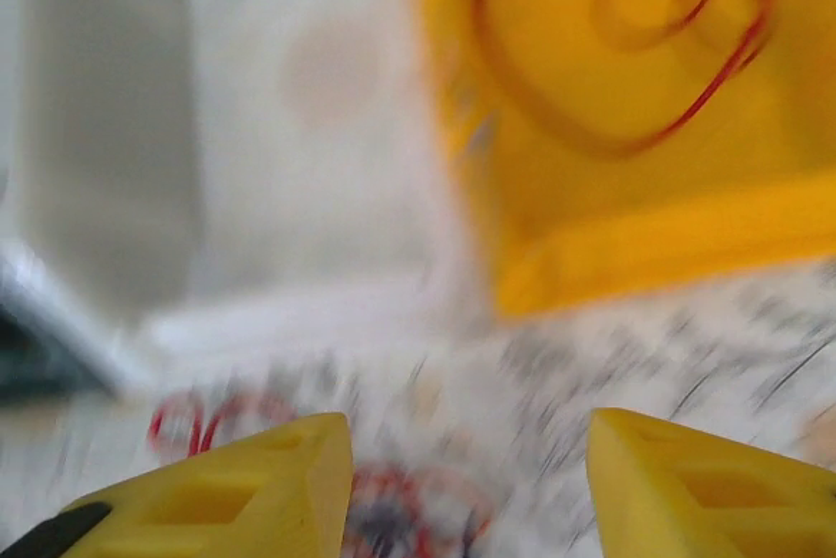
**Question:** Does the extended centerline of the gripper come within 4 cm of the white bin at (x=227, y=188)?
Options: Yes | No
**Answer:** No

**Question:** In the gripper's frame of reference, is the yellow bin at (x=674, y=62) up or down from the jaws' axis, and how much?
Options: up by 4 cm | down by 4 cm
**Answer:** up by 4 cm

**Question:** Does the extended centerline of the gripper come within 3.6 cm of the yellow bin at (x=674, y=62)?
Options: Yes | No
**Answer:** No

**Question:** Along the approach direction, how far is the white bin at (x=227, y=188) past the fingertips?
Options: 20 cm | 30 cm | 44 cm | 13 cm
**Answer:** 13 cm

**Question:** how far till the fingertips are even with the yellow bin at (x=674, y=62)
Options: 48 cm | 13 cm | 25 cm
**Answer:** 13 cm

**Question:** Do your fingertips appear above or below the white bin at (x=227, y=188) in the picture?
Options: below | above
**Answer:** below

